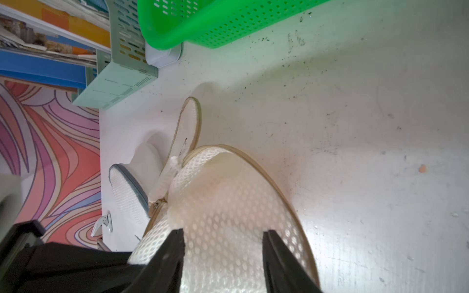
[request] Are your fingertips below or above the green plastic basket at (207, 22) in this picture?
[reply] In the picture, the fingertips are below the green plastic basket at (207, 22).
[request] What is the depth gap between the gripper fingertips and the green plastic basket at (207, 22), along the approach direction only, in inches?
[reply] Around 4.9 in forward.
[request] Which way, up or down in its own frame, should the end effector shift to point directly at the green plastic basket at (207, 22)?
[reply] It's up in the gripper's frame.
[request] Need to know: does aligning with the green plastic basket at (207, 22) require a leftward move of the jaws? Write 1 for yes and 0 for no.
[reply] 1
